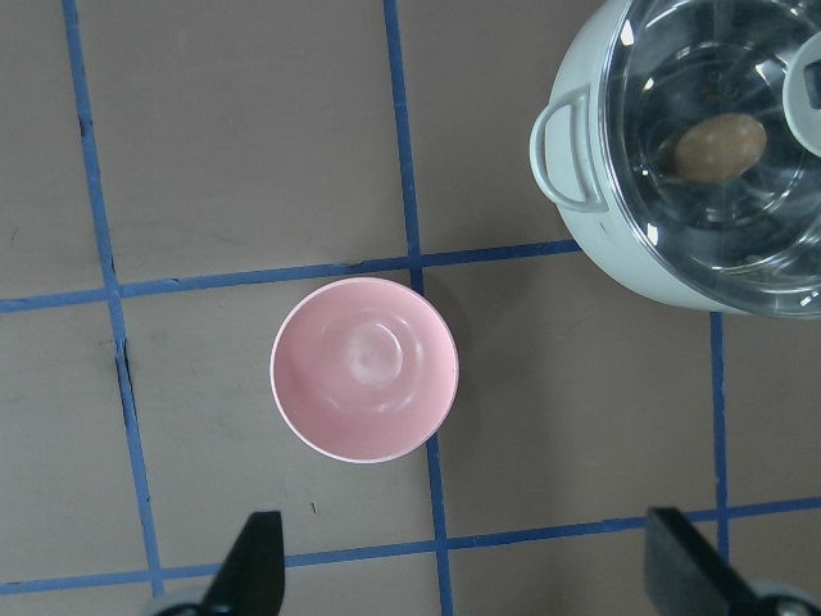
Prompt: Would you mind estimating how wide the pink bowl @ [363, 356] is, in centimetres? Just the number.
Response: 13.3

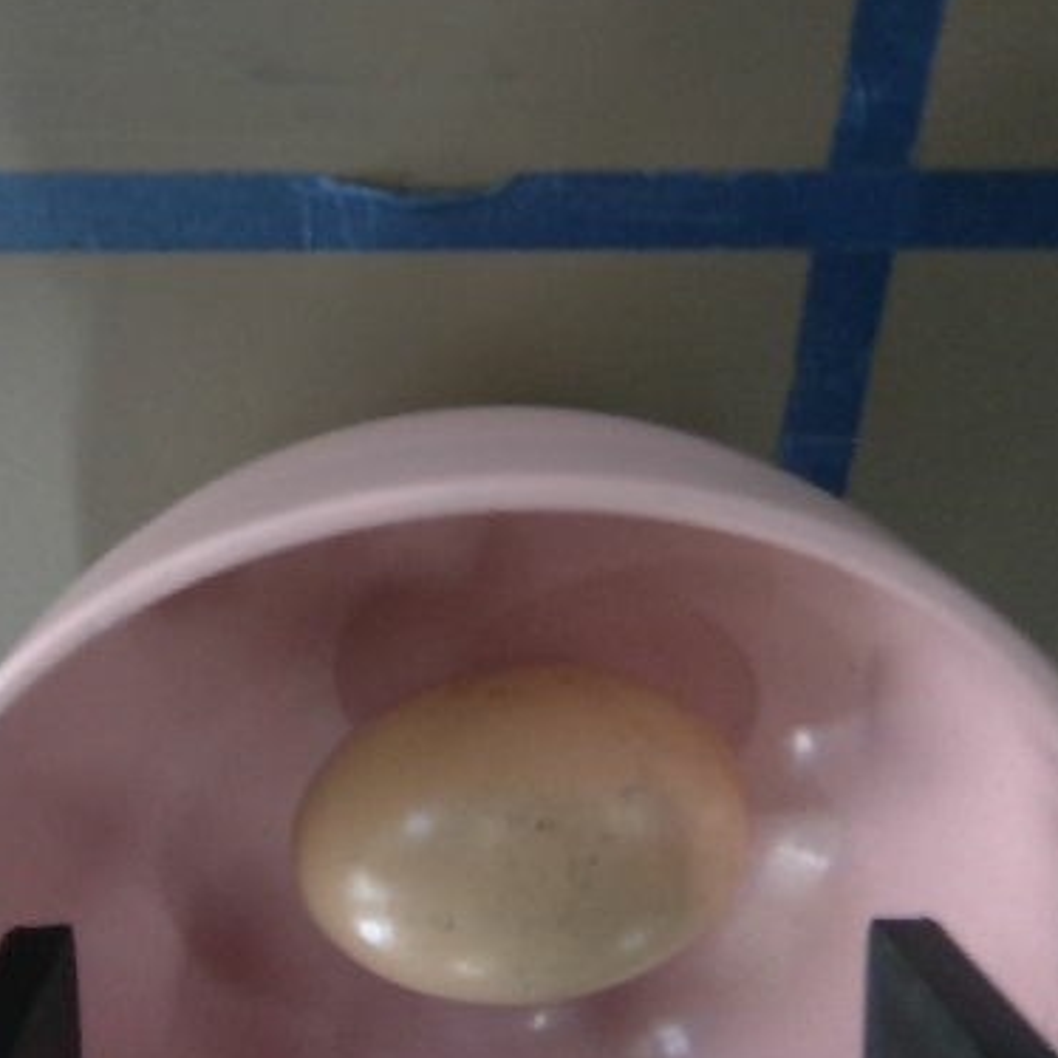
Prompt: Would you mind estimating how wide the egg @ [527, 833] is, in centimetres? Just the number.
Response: 6.1

